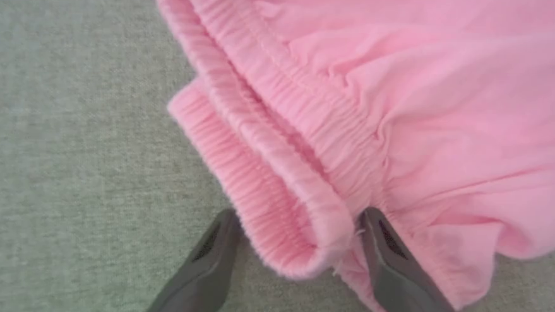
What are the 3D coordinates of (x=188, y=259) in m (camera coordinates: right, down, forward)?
(-0.023, 0.027, 0.081)

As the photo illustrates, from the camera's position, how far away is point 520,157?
0.347 ft

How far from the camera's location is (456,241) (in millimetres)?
95

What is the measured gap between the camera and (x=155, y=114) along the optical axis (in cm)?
11.6

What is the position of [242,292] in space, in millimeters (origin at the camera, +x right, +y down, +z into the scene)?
(-11, 42, 92)

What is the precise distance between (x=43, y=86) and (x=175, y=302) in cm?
9.8

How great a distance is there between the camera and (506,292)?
0.093m

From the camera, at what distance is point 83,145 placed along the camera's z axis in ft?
0.364

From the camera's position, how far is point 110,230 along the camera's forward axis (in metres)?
0.099

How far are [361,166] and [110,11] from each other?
11.8 centimetres

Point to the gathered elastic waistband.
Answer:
(282, 142)

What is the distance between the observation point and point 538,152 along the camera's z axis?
106 millimetres

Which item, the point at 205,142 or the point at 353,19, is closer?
the point at 205,142

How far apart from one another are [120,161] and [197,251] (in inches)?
1.80

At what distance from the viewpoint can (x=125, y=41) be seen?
0.428ft

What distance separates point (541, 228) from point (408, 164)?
0.050 meters

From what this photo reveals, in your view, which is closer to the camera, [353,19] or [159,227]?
[159,227]

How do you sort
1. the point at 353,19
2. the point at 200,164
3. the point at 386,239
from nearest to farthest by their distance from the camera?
the point at 386,239 < the point at 200,164 < the point at 353,19
